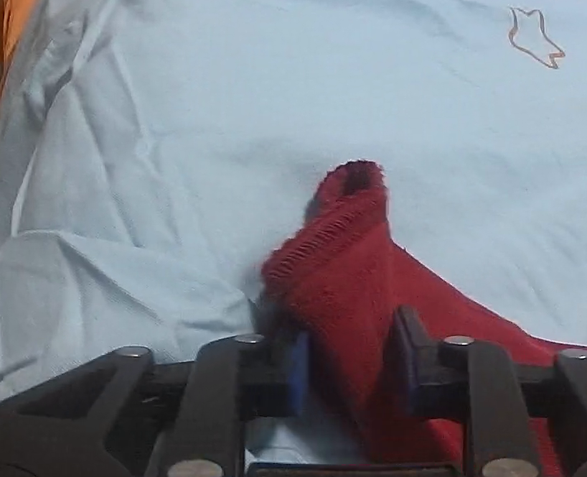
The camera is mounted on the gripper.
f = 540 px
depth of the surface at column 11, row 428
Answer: 7.0 cm
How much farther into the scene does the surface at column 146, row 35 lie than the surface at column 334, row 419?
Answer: 8.2 cm
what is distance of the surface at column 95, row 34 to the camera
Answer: 23.8 cm
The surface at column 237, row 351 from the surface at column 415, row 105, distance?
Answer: 20.8 cm
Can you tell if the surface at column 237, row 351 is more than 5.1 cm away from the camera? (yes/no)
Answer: Yes
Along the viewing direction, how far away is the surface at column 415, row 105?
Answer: 27.4 cm
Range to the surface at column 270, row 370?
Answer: 10.3 cm
